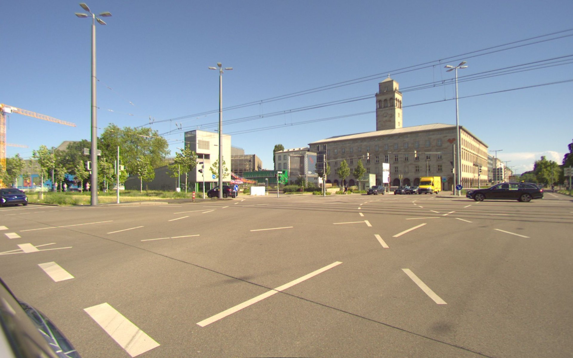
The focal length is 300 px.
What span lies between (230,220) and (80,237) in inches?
188

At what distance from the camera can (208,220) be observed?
11.9 metres

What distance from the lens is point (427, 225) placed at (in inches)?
367

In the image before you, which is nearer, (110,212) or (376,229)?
(376,229)

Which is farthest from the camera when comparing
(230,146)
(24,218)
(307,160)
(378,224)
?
(230,146)

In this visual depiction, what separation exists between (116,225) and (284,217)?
6272mm

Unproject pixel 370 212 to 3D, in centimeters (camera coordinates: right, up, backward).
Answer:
(417, -156, -1399)

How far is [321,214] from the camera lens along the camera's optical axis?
524 inches

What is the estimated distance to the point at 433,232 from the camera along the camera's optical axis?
320 inches

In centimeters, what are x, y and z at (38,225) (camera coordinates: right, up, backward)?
(-939, -177, -1146)

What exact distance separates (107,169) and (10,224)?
39.1 meters

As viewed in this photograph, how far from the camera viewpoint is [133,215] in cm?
1437

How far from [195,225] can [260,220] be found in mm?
2455

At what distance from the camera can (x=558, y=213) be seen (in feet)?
41.9

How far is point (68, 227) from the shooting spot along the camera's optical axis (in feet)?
35.1

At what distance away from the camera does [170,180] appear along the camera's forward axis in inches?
2774

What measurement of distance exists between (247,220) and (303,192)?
144 feet

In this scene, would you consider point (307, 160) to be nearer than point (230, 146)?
Yes

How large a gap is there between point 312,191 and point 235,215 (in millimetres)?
46401

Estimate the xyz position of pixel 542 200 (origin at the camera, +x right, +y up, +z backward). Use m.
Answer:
(19.12, -1.60, -21.87)

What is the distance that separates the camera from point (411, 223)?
986cm

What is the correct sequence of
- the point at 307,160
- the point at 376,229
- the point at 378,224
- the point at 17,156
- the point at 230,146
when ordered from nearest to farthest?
the point at 376,229 → the point at 378,224 → the point at 17,156 → the point at 307,160 → the point at 230,146

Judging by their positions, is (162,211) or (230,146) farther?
(230,146)
